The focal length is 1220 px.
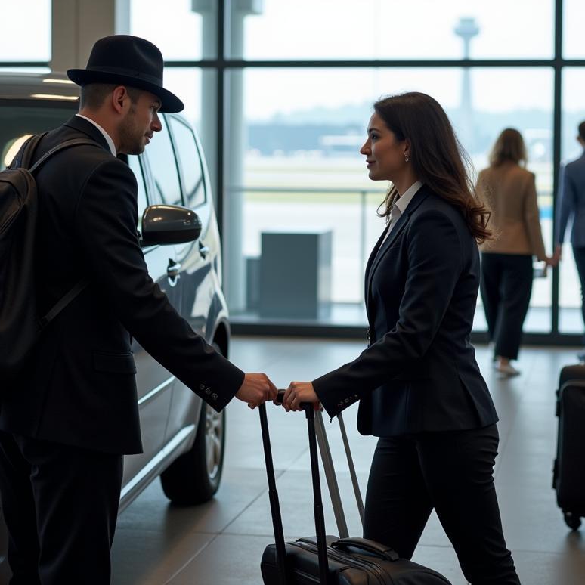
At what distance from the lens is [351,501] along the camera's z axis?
5794 mm

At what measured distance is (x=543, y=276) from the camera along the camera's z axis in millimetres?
9615

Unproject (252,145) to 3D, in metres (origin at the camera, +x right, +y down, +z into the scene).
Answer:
(-0.41, -1.47, 12.21)

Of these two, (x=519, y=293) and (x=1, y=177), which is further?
(x=519, y=293)

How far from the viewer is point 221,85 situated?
1217cm

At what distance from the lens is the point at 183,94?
40.1 ft

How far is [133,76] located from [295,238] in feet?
30.2

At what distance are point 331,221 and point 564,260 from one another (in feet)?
7.41

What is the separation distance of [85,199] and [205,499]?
10.4ft

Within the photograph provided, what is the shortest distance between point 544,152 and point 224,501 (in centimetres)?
700

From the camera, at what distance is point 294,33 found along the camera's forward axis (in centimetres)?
1206

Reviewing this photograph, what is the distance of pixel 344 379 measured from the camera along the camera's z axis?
292 centimetres

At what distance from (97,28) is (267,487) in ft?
20.8

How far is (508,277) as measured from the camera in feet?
31.3

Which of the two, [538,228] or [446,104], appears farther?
[446,104]

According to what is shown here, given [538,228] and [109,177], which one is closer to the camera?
[109,177]

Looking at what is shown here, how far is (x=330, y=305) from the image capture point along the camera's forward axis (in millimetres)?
12168

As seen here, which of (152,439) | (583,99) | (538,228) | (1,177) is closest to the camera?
(1,177)

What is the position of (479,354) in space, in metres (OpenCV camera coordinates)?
(1.67, 0.56, 11.00)

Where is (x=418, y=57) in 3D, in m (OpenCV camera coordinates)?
(1.22, -2.28, 11.83)

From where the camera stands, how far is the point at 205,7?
1217 centimetres

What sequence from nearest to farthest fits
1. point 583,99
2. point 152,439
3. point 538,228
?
point 152,439 < point 538,228 < point 583,99

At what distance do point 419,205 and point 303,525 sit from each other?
101 inches
